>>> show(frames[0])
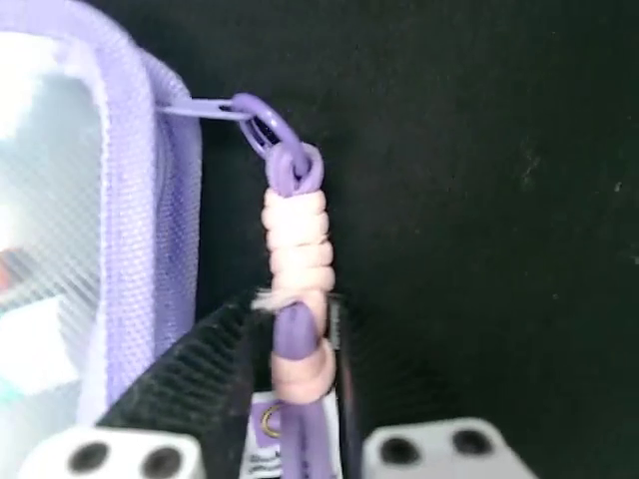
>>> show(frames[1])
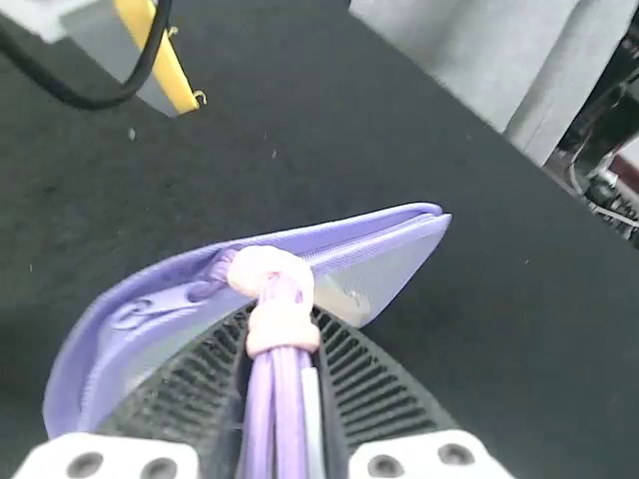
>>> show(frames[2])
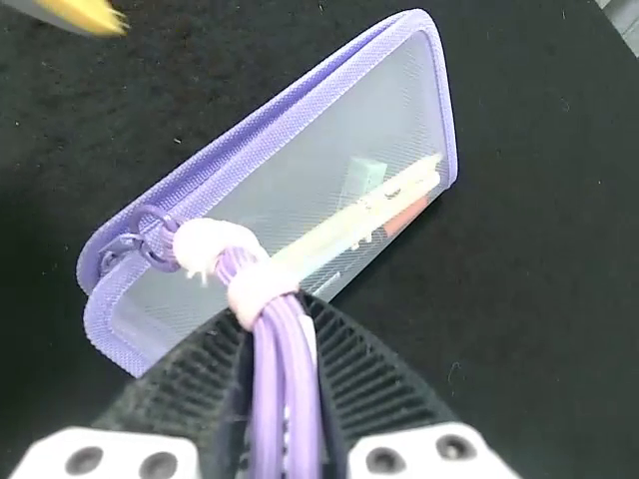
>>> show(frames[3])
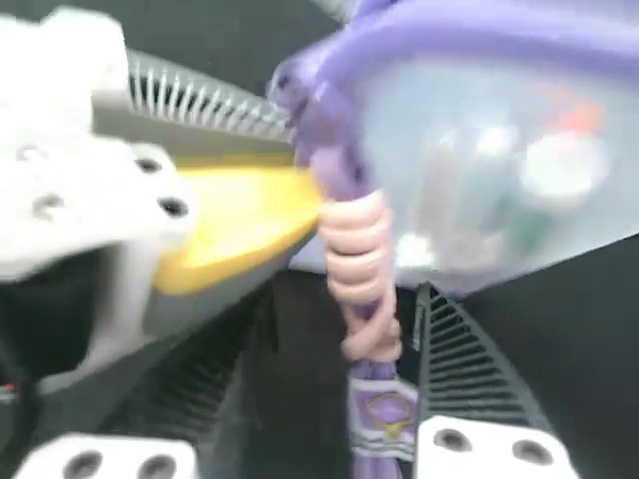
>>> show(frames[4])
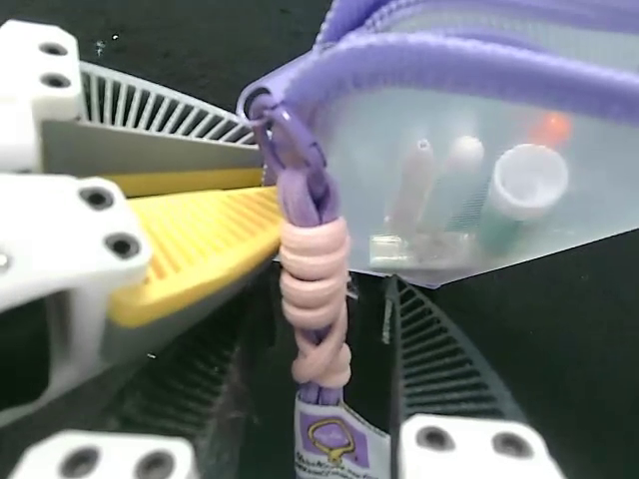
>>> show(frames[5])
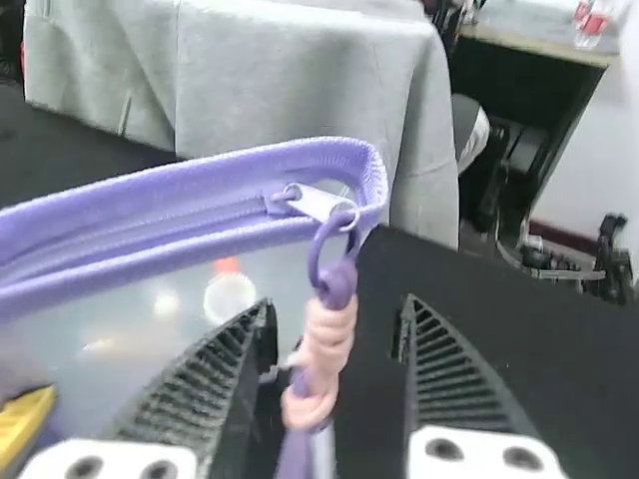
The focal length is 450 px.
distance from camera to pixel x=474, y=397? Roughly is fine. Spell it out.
four inches
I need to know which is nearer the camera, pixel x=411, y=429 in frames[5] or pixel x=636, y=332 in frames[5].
pixel x=411, y=429 in frames[5]
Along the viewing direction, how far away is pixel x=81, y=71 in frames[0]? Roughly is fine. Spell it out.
five inches
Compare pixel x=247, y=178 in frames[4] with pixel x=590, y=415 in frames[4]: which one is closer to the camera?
pixel x=247, y=178 in frames[4]
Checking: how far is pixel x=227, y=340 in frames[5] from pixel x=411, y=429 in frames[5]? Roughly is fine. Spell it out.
two inches
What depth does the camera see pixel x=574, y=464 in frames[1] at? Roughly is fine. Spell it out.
thirteen inches
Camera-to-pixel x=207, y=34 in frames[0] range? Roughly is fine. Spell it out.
five inches
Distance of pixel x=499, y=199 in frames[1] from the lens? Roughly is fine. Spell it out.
seventeen inches
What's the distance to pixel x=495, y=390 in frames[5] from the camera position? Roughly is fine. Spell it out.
four inches
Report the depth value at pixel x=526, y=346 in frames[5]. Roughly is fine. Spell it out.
fourteen inches
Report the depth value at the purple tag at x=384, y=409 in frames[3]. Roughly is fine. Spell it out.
five inches
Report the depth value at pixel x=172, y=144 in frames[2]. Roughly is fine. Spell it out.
eleven inches
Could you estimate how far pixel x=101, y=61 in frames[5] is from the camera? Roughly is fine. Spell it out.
twenty-one inches
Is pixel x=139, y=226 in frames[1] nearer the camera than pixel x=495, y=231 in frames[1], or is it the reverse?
pixel x=139, y=226 in frames[1]
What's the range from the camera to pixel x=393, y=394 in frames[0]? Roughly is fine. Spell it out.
four inches
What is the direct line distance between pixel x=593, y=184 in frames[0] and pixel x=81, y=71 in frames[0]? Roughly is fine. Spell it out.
six inches
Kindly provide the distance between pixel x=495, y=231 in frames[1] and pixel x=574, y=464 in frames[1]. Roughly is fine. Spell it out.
seven inches
